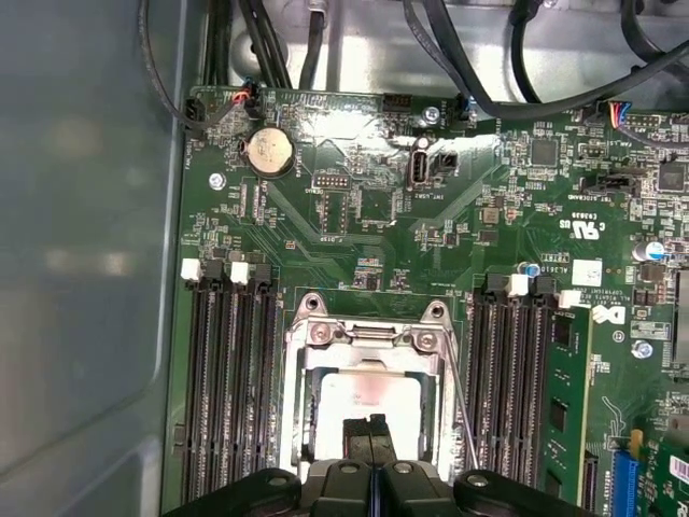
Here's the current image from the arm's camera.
1. In the actual world, the lever @ (x=464, y=415) is how far from the case wall @ (x=87, y=237)? Use a full sentence.
The distance separating the lever @ (x=464, y=415) and the case wall @ (x=87, y=237) is roughly 0.162 m.
2. How far does the cpu cover @ (x=360, y=340) lie from the point of view of this shot? Use a full sentence.
The cpu cover @ (x=360, y=340) appears at a camera distance of 0.185 m.
3. Which one's further back, the lever @ (x=464, y=415) or the case wall @ (x=87, y=237)? Use a full sentence.
Of the pair the lever @ (x=464, y=415) and the case wall @ (x=87, y=237), the one farther out is the lever.
4. Seen from the camera, which is farther off, pixel (x=156, y=32) or pixel (x=234, y=77)? Use a full sentence.
Of pixel (x=156, y=32) and pixel (x=234, y=77), the one farther from the camera is pixel (x=234, y=77).
5. Nearer to camera: pixel (x=117, y=306), or pixel (x=360, y=391)? Use a full sentence.
Depth-wise, of pixel (x=117, y=306) and pixel (x=360, y=391), the nearer is pixel (x=117, y=306).
6. How much more distant from the viewpoint is pixel (x=371, y=184) than pixel (x=136, y=255)? Use a full sentence.
Along the depth axis, pixel (x=371, y=184) lies beyond pixel (x=136, y=255) by 0.030 m.
7. How much distance lies between pixel (x=156, y=32) and the cpu cover @ (x=360, y=340), point to point? Use a full sentence.
Taking depth into account, pixel (x=156, y=32) and the cpu cover @ (x=360, y=340) are 0.149 m apart.
